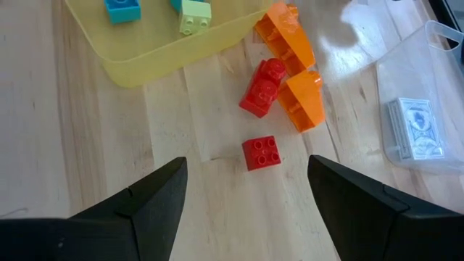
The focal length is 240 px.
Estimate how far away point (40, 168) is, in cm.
20.1
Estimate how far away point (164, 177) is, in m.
0.083
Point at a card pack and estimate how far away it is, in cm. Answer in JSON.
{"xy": [419, 127], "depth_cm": 33.3}
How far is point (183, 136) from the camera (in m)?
0.248
